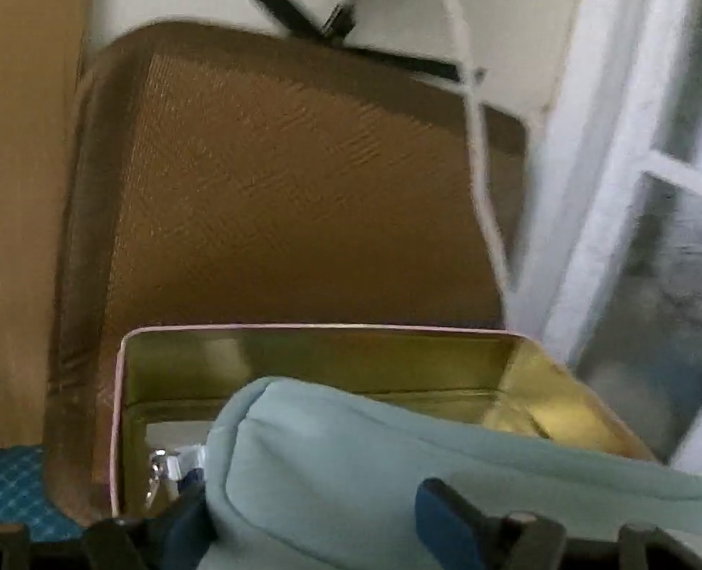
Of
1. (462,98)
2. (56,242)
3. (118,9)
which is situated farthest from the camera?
(462,98)

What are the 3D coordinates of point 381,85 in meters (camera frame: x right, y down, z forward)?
(0.021, -0.133, 0.343)

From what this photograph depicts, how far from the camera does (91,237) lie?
29.2cm

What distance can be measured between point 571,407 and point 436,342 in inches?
4.23

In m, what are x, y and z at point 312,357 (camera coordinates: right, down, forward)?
(-0.024, 0.046, 0.343)

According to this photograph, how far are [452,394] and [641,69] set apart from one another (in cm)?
35.0

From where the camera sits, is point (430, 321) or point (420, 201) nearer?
point (420, 201)

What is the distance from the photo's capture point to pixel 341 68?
0.327 meters

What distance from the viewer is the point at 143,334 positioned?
29.1 cm

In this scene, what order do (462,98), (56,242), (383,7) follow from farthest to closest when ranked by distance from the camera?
(462,98) → (383,7) → (56,242)

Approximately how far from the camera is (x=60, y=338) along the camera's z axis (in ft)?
1.018

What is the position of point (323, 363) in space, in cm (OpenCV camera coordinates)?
(-1.8, 5.1, 34.8)

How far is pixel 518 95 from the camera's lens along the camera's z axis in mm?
445

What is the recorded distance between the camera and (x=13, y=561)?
66mm

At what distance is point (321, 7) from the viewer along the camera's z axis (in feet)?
1.045

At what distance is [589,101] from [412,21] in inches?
7.36

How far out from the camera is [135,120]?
27.6cm

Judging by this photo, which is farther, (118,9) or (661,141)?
(661,141)

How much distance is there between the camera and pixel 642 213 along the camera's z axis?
45.4 cm

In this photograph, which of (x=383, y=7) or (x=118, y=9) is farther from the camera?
(x=383, y=7)

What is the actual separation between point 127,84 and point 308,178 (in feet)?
0.415

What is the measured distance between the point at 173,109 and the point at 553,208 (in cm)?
35.0

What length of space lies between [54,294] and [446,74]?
316 millimetres
